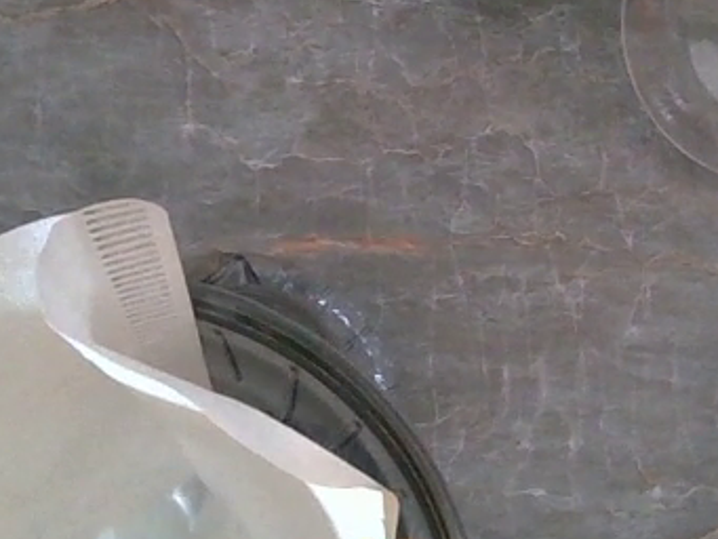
estimated depth of point x=479, y=249 = 28.8 cm.
camera range to point x=297, y=30 = 28.6 cm.
estimated 3D distance, point x=346, y=57 to point x=479, y=249 = 8.1 cm.
